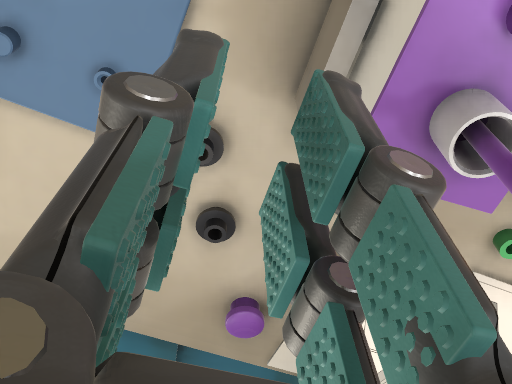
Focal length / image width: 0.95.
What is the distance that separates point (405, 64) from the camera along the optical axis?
0.22m

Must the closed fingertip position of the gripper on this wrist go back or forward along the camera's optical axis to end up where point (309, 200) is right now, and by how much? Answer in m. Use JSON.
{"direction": "back", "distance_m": 0.018}

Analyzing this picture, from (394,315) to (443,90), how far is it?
18.0 cm

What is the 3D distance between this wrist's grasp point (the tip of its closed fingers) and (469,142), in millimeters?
140

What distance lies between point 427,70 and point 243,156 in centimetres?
17.8

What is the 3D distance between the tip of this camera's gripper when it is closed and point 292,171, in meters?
0.02

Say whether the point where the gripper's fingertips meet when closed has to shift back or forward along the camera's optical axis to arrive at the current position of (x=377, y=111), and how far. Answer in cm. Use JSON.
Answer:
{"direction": "forward", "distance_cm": 10.6}

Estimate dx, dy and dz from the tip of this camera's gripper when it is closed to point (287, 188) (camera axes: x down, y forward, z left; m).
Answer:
(0.006, 0.007, -0.011)

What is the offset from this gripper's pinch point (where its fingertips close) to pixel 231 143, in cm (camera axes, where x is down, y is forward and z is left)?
(-2.9, 24.1, 1.6)

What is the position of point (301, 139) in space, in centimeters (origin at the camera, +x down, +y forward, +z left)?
(-1.4, 12.9, -1.2)

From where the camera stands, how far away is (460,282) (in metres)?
0.07

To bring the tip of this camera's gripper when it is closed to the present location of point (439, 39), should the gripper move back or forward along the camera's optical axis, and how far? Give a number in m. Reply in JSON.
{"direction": "forward", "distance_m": 0.088}

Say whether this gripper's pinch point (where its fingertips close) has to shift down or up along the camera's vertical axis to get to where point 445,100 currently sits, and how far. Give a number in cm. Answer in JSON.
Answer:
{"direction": "up", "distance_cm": 3.6}

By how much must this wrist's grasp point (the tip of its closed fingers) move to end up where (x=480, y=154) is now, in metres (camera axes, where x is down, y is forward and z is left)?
(-0.009, 0.084, -0.101)

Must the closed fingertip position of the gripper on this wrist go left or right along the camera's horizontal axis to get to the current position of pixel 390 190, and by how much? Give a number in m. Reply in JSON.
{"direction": "right", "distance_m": 0.027}

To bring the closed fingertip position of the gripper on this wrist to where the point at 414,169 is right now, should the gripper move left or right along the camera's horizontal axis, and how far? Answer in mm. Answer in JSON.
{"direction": "right", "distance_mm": 32}

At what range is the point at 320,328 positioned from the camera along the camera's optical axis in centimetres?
10.2

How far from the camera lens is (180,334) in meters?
0.48

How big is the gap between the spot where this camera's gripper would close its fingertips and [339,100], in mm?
30

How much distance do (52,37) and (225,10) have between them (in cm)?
11.4
